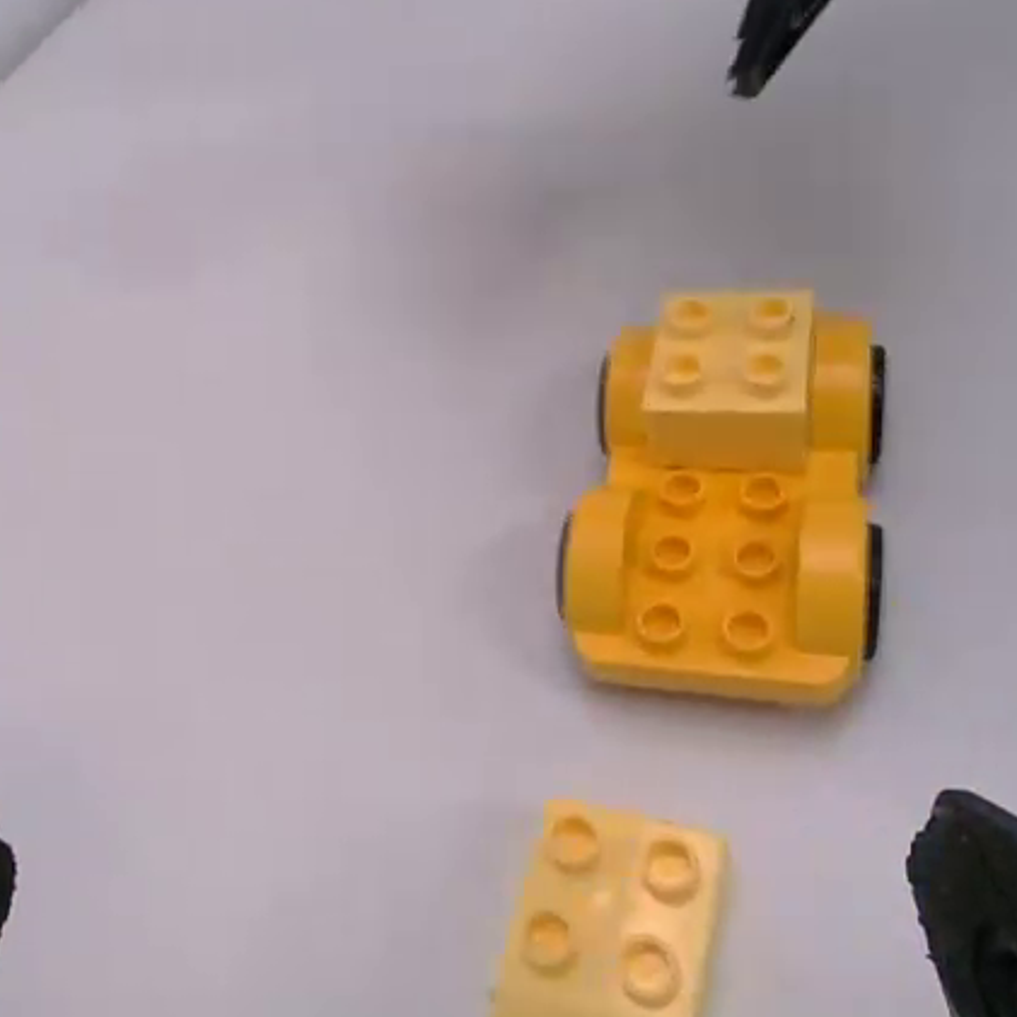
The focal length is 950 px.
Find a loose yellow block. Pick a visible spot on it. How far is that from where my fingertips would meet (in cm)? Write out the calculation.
Where the fingertips would meet: pixel (453, 841), depth ≈ 9.5 cm
Loose yellow block: pixel (602, 938), depth ≈ 15.2 cm
Forward = object depth - fingertip depth = 15.2 - 9.5 = 5.7 cm
Right of the fingertips ≈ 2.4 cm
Down from the fingertips ≈ 3.7 cm
Total distance = sqrt(forward^2 + right^2 + down^2) = sqrt(5.7^2 + 2.4^2 + 3.7^2) = 7.2 cm
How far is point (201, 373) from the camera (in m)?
0.307
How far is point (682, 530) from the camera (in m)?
0.194
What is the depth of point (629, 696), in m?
0.198
